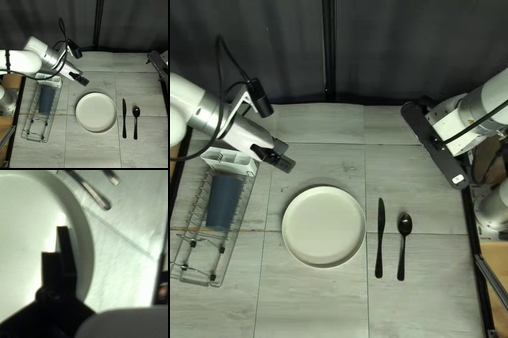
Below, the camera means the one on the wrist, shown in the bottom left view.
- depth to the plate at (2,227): 0.426 metres
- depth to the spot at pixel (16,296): 0.433 metres
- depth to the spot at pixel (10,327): 0.097 metres
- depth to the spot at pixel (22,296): 0.441 metres
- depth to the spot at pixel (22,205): 0.452 metres
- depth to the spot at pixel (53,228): 0.494 metres
